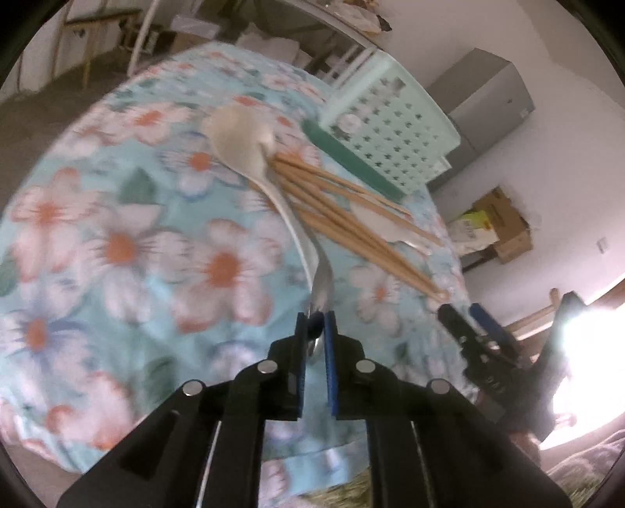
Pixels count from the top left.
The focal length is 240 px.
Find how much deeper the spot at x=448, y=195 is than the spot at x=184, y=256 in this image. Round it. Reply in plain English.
The difference in camera distance, the spot at x=448, y=195 minus the spot at x=184, y=256, is 192 cm.
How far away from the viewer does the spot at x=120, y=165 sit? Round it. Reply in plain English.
The camera is separated from the spot at x=120, y=165 by 11 cm.
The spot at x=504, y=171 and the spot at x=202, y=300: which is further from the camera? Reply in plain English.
Out of the spot at x=504, y=171 and the spot at x=202, y=300, the one further from the camera is the spot at x=504, y=171.
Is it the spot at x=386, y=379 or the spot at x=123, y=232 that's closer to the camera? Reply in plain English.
Of the spot at x=386, y=379 and the spot at x=123, y=232, nearest the camera position is the spot at x=386, y=379.
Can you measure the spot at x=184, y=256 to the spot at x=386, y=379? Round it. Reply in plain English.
In the real scene, the spot at x=184, y=256 and the spot at x=386, y=379 are separated by 11 cm, point to point.
